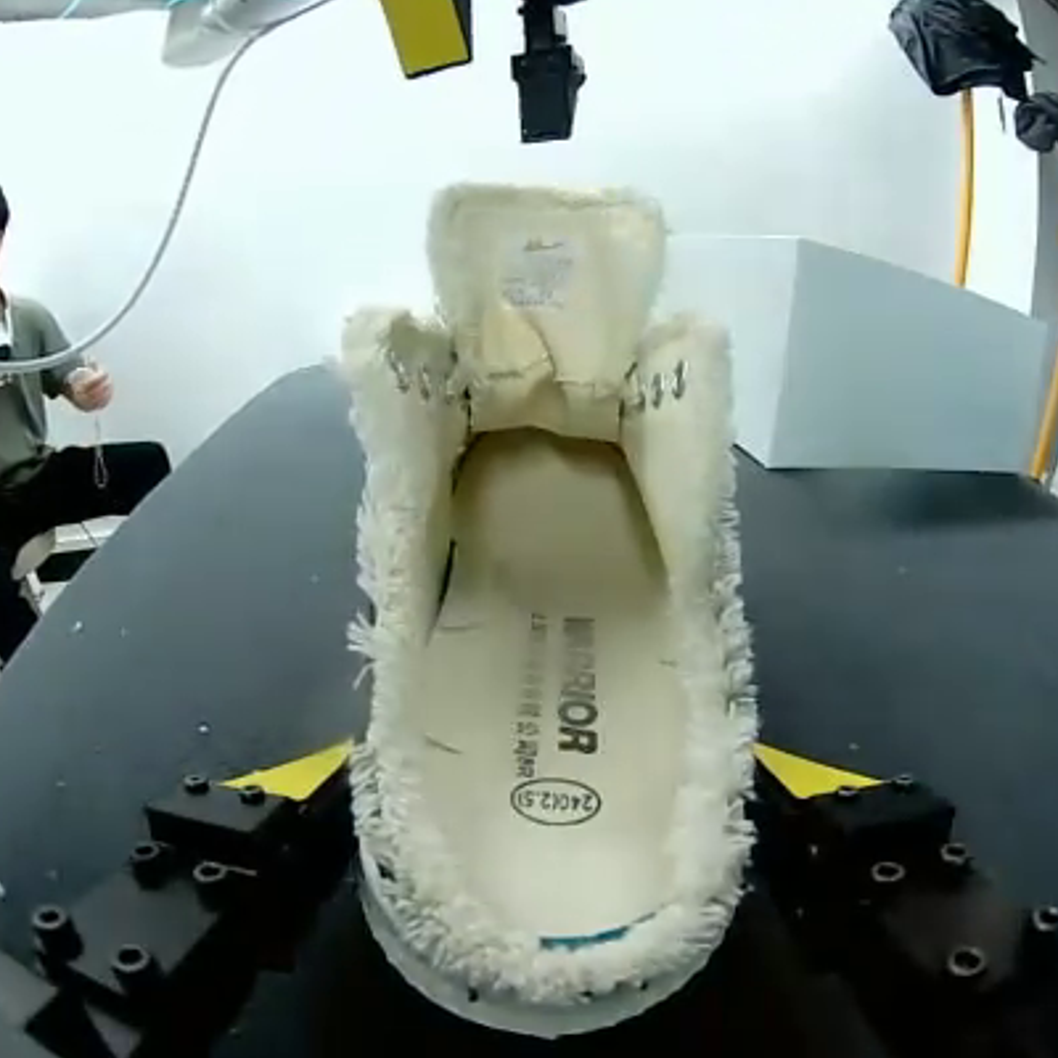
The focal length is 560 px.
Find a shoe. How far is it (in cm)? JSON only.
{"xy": [556, 755], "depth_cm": 11.4}
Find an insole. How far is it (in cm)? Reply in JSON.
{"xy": [548, 696], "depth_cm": 12.8}
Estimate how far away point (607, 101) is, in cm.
106.4
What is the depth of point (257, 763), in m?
0.126
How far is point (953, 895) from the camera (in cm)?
5.1
